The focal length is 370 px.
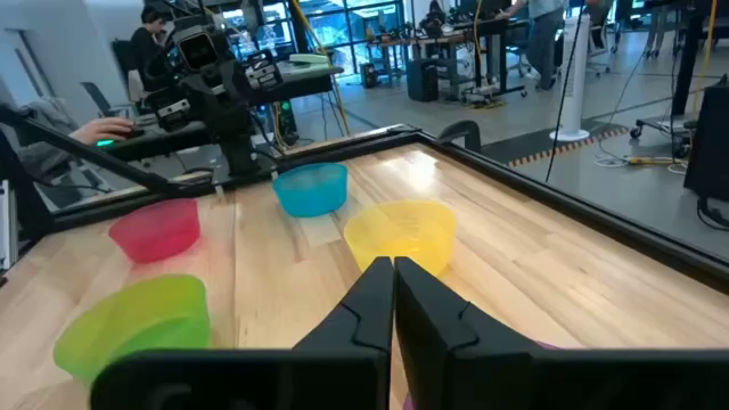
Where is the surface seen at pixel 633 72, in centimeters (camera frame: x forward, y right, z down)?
(414.0, 310.5, -154.3)

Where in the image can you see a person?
[154,29]

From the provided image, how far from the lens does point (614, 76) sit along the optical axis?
14.056ft

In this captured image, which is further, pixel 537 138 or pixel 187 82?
pixel 537 138

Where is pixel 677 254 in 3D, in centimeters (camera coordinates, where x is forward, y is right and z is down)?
(33.3, 29.0, 4.3)

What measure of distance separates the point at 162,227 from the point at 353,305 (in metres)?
0.52

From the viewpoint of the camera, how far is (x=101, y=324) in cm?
34.2

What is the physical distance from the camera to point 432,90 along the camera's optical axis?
4680mm

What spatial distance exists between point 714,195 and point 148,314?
8.117ft

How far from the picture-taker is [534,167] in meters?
2.51

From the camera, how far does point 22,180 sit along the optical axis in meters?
0.61

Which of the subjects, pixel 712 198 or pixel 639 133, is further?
pixel 639 133

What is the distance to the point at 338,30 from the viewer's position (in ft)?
15.36

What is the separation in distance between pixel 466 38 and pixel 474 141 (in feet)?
12.72

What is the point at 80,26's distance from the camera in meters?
4.19

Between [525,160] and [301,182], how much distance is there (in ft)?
8.05

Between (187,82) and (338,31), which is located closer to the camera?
(187,82)

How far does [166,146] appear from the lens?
3.481ft
